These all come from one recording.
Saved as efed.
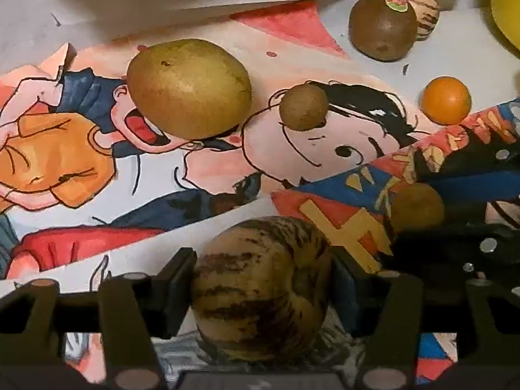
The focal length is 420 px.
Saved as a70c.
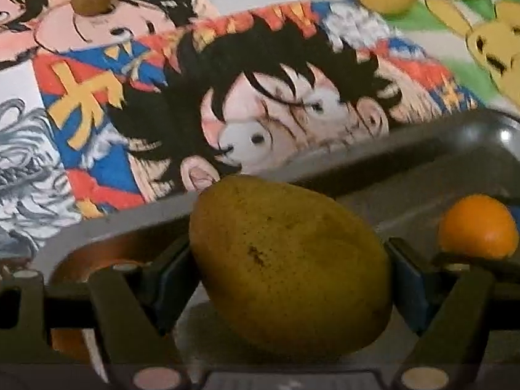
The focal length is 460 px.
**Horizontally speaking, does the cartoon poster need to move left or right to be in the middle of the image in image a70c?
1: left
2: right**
2

